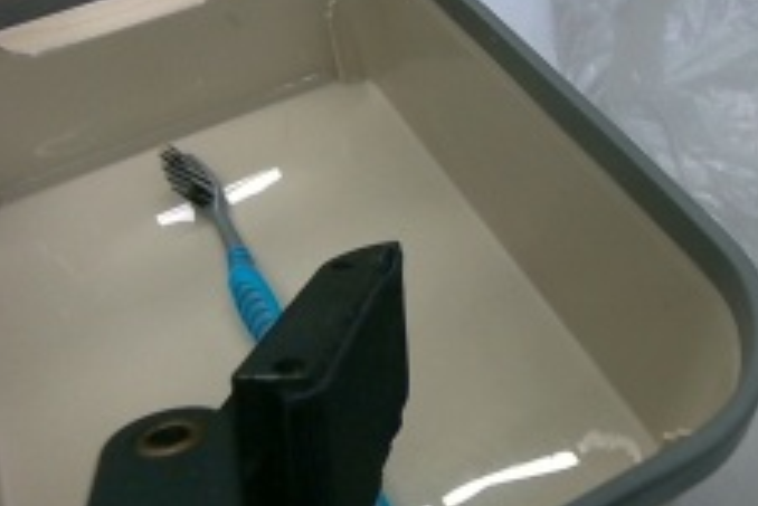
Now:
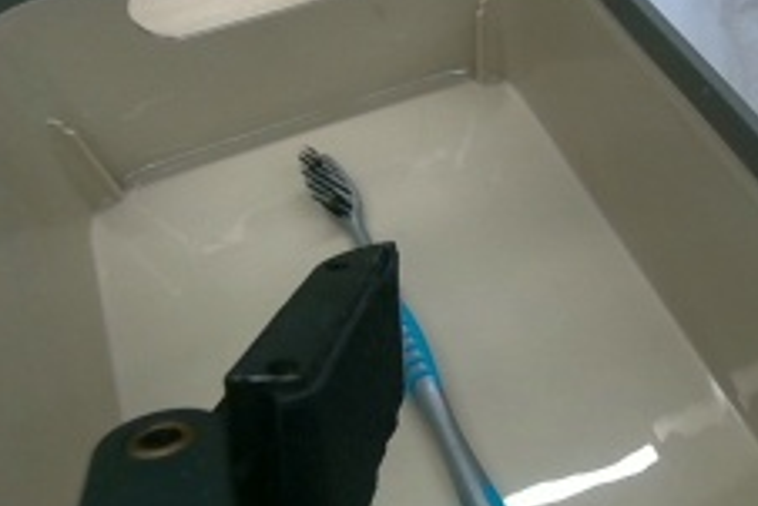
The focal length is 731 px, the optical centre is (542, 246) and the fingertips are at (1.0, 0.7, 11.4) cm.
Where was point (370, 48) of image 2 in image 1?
[230, 56]
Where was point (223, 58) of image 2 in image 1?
[81, 71]
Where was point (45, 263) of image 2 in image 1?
out of view
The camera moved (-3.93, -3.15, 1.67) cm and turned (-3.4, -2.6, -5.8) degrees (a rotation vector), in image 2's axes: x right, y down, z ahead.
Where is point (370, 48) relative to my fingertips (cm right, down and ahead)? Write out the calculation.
Same point in image 1: (230, 56)
Lens distortion: small
Corrected for the turn = (230, 56) rotated by (3.4, 2.6, 5.8) degrees = (286, -16)
Parallax in x = 286 − 370 = -84 px
Pixels from centre = 286 − 542 = -256 px
Depth = (focal length × move right − pixels from centre × move ahead) / parallax = (731 × (-3.93) − (-256) × 1.67) / (-84) = (-2872.83 − (-427.52)) / (-84) = -2445.31 / (-84) = 29.1 cm
Right of the camera = (x − centre x) × depth / focal length = (370 − 542) × 29.1 / 731 = -6.8 cm
Down from the camera = (y − centre y) × depth / focal length = (48 − 246) × 29.1 / 731 = -7.9 cm
Offset = (right, down, depth) − fingertips = (-6.8, -7.9, 29.1) − (1.0, 0.7, 11.4) = (-7.8, -8.6, 17.7) cm
If I closed now, would that point be between the fingertips? no
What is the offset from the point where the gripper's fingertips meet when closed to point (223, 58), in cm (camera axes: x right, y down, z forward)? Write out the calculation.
Same point in image 1: (81, 71)
Lens distortion: small
Corrected for the turn = (81, 71) rotated by (3.4, 2.6, 5.8) degrees = (140, -14)
Parallax in x = 140 − 223 = -83 px
Pixels from centre = 140 − 542 = -402 px
Depth = (focal length × move right − pixels from centre × move ahead) / parallax = (731 × (-3.93) − (-402) × 1.67) / (-83) = (-2872.83 − (-671.34)) / (-83) = -2201.49 / (-83) = 26.5 cm
Right of the camera ≈ -11.7 cm
Down from the camera ≈ -6.9 cm
Offset = (right, down, depth) − fingertips = (-11.7, -6.9, 26.5) − (1.0, 0.7, 11.4) = (-12.7, -7.6, 15.1) cm
If I closed now, would that point be between the fingertips? no
